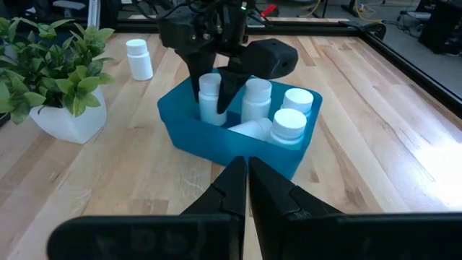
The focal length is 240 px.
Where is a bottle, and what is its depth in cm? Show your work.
Position in the image: (138, 55)
Edge pixels: (134, 39), (144, 79)
Span in pixels = √((144 - 134)² + (79 - 39)²) = 41 px
Physical span ≈ 7.6 cm
Depth = focal length × physical span / span in pixels = 240 × 7.6 / 41 = 44.5 cm
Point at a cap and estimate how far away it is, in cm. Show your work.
Position in the image: (289, 122)
Edge pixels: (274, 120), (305, 127)
Span in pixels = √((305 - 274)² + (127 - 120)²) = 32 px
Physical span ≈ 3.3 cm
Depth = focal length × physical span / span in pixels = 240 × 3.3 / 32 = 24.8 cm
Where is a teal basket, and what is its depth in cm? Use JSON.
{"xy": [206, 140], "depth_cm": 28.2}
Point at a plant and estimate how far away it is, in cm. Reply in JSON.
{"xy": [68, 66], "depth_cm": 27.6}
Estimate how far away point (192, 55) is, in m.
0.310
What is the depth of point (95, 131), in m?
0.339
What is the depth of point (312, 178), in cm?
28.8
